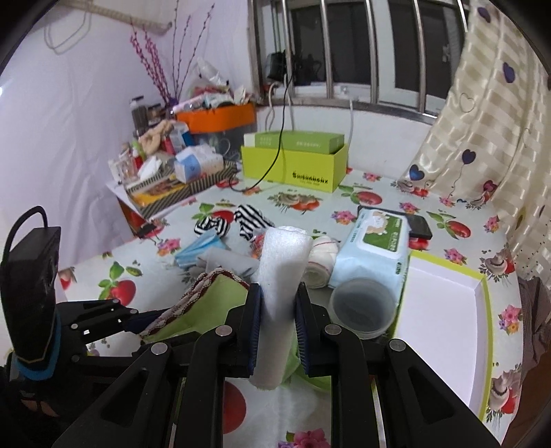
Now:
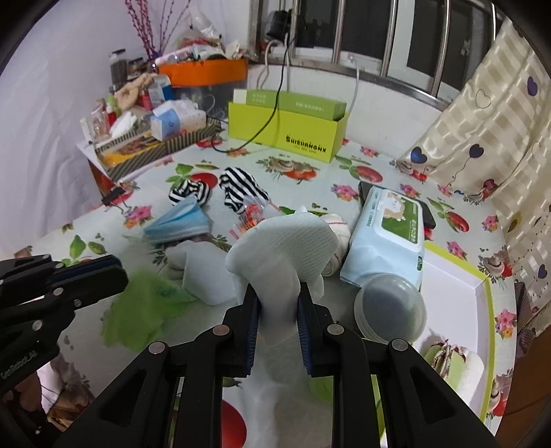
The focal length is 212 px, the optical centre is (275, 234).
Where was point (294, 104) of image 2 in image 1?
[295, 143]
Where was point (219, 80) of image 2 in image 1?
[232, 124]
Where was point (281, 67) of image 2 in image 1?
[282, 107]
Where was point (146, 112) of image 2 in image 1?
[169, 156]
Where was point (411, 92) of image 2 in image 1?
[400, 112]
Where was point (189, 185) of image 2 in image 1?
[210, 221]
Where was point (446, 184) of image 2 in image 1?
[447, 195]
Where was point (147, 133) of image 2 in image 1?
[172, 175]
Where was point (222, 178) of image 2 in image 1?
[236, 214]
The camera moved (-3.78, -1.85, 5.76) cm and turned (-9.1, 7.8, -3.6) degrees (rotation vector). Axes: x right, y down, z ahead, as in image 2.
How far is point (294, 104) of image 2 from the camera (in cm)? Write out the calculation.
Same point in image 1: (295, 143)
Lens distortion: too large to triangulate
Estimated depth ≈ 37.5 cm
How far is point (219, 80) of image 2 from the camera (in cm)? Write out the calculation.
Same point in image 1: (232, 124)
Lens distortion: too large to triangulate
Estimated depth ≈ 47.7 cm
